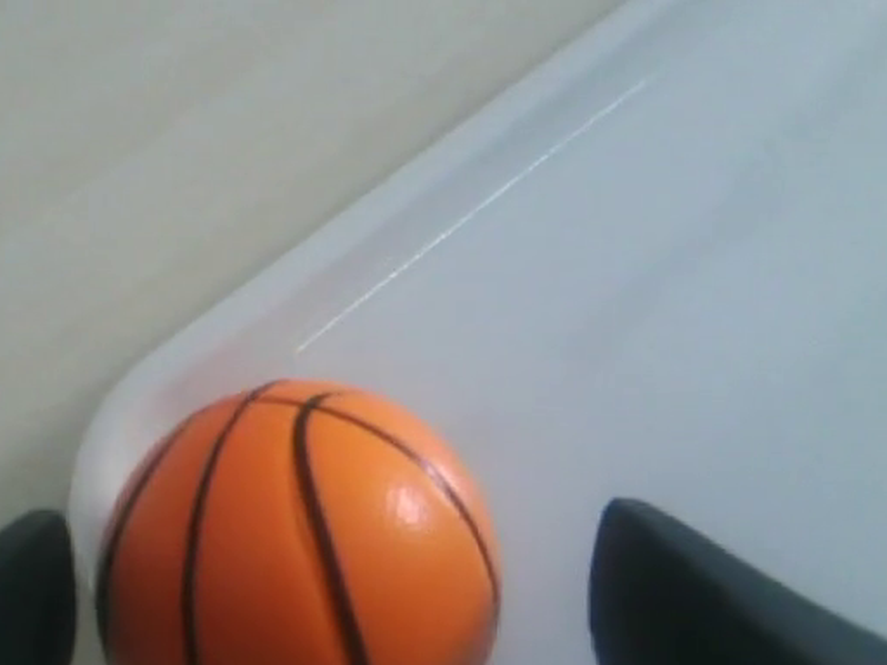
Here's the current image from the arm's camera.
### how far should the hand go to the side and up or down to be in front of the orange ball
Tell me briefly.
Just 0.6 cm to the left and 1.1 cm up.

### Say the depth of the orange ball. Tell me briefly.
Maybe 10.3 cm.

